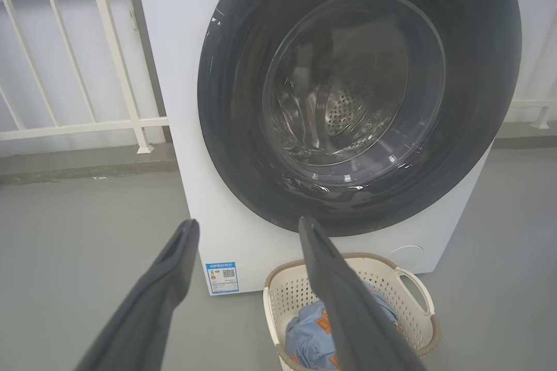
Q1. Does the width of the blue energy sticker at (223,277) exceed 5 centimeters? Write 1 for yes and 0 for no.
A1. 1

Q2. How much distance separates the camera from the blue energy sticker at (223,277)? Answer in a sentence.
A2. From the viewpoint of this photo, the blue energy sticker at (223,277) is 58.9 centimeters away.

